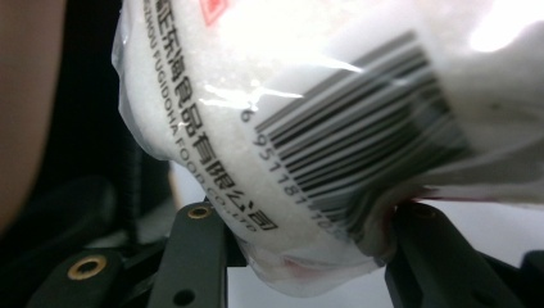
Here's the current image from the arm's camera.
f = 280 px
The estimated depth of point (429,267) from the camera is 5.8 centimeters.
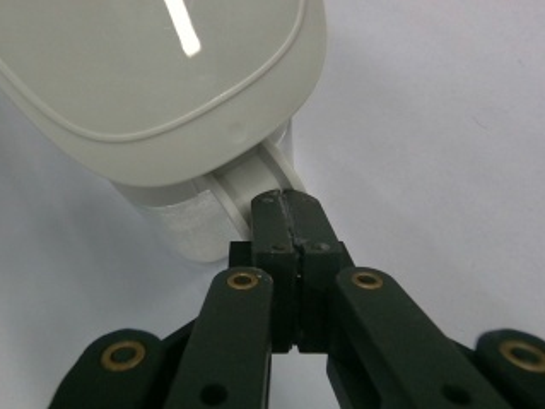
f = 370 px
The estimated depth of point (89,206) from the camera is 20.8 centimeters.
